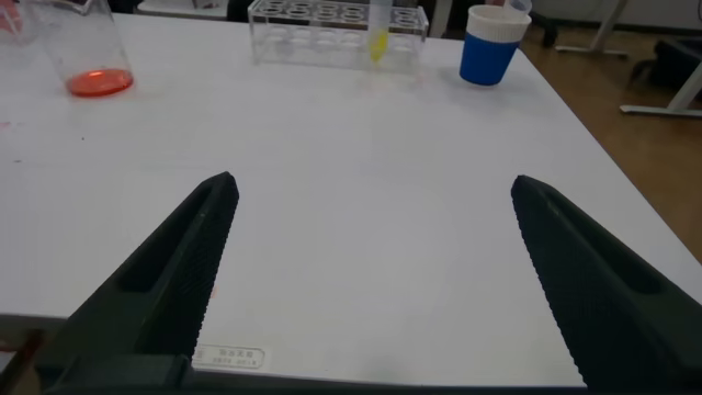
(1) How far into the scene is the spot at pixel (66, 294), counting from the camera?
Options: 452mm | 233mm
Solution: 233mm
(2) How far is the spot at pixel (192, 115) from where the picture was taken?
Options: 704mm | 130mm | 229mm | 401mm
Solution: 401mm
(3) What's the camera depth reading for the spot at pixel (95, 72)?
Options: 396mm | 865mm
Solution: 396mm
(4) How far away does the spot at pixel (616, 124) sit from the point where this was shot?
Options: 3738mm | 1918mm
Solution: 1918mm
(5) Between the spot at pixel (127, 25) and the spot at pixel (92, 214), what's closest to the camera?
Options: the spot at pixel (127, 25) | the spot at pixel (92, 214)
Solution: the spot at pixel (92, 214)
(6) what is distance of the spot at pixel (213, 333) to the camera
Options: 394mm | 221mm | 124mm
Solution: 221mm
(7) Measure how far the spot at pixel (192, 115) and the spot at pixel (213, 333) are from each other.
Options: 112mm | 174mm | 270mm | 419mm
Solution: 270mm
